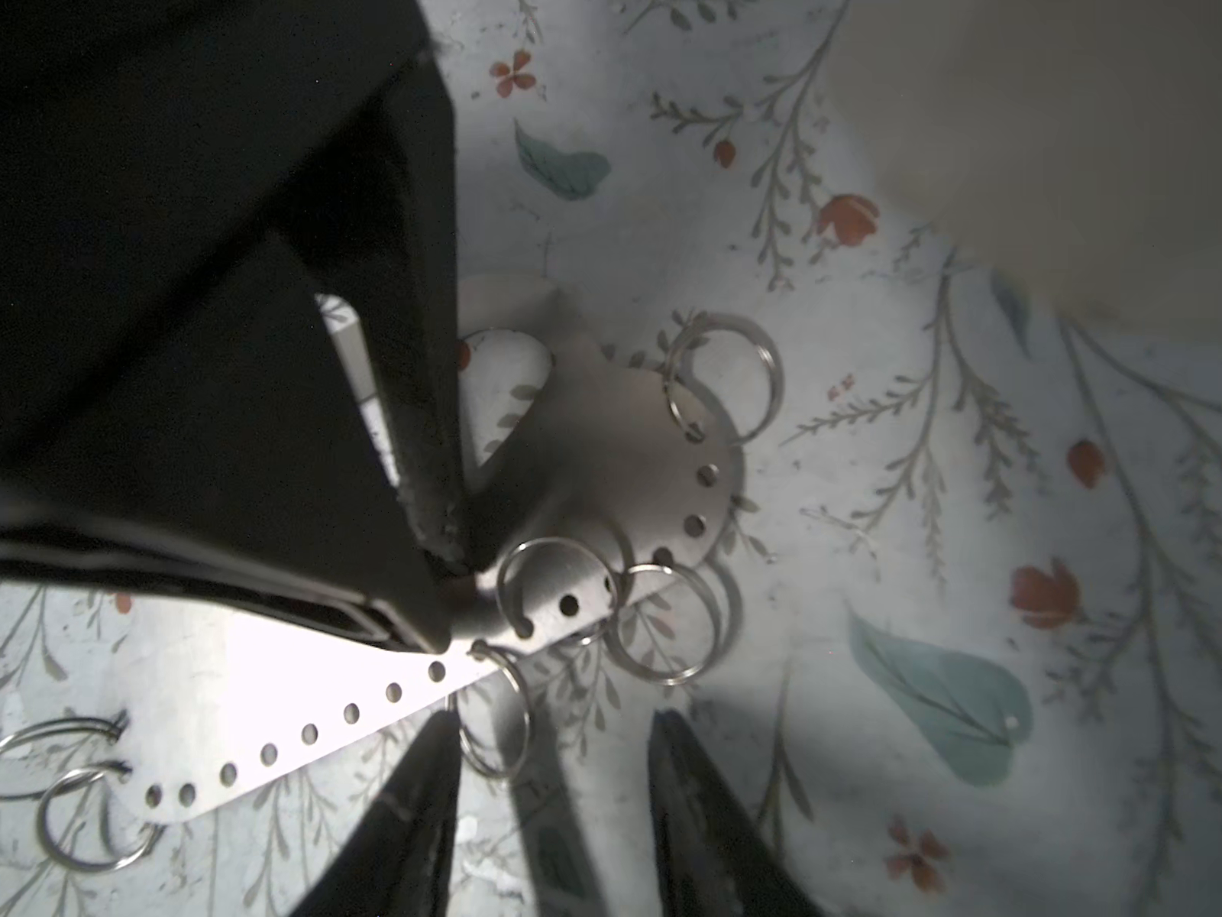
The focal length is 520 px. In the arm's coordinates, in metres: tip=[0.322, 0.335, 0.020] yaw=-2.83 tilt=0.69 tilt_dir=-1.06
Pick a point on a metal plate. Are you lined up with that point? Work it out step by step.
Metal plate: at (223, 682)
Going straight down, the gripper lands at: (559, 721)
Gap right in the image ≈ -0.078 m
Gap up in the image ≈ 0.005 m
Image right, in the arm's axes = (cos(yaw), sin(yaw)) = (cos(-2.83), sin(-2.83)) = (-0.952, -0.307)
Image up, in the arm's axes = (-sin(yaw), cos(yaw)) = (0.307, -0.952)
Move = gap right * image right + gap up * image up = -0.078 * (-0.952, -0.307) + 0.005 * (0.307, -0.952) = (0.076, 0.019) m
New position = tip + move = (0.322, 0.335) + (0.076, 0.019) = (0.398, 0.354) m
Length of the move = sqrt(0.076^2 + 0.019^2) = 0.078 m
Lined up (within 0.02 m)? 0.078 >= 0.02, so no
